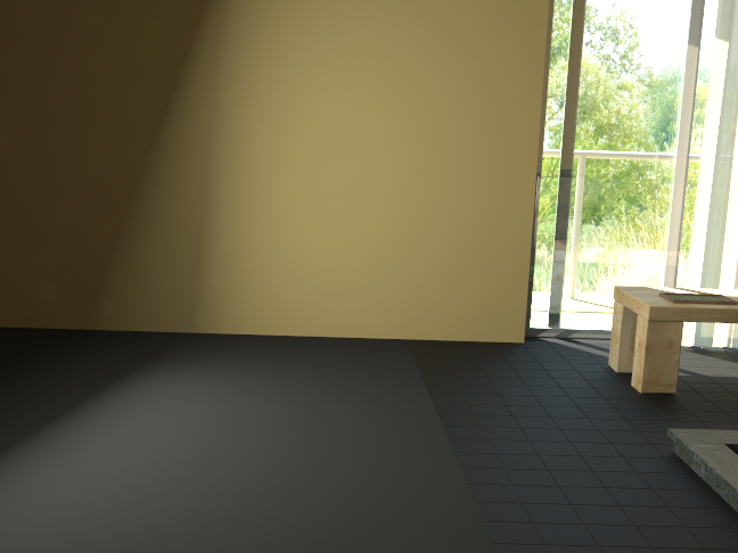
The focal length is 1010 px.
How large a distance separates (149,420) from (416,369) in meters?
1.45

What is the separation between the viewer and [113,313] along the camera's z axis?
209 inches

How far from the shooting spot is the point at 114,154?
5.18 m

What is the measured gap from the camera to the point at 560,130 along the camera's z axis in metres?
5.48

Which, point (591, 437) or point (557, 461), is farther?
point (591, 437)

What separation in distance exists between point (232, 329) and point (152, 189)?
85 cm

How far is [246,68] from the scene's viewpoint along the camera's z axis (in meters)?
5.16

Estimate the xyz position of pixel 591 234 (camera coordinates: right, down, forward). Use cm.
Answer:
(121, -23, 558)

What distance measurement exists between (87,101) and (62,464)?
7.85 feet

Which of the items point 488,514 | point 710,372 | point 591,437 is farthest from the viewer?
point 710,372

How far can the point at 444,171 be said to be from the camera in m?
5.30

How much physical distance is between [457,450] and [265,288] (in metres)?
1.96

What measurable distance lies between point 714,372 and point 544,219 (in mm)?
1199

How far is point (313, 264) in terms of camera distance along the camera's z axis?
17.5 feet

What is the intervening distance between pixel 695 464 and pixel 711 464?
16 cm

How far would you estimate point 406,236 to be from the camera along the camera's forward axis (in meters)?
5.35

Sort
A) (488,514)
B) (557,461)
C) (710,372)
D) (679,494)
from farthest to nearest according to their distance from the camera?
1. (710,372)
2. (557,461)
3. (679,494)
4. (488,514)

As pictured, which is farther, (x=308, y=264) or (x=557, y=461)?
(x=308, y=264)

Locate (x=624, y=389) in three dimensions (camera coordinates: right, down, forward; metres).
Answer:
(1.16, 0.51, 4.62)

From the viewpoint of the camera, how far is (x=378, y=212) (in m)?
5.32

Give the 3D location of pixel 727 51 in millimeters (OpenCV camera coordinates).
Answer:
(1813, -1139, 5243)

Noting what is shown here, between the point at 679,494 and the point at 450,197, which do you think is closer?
the point at 679,494

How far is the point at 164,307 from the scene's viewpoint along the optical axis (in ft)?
17.5
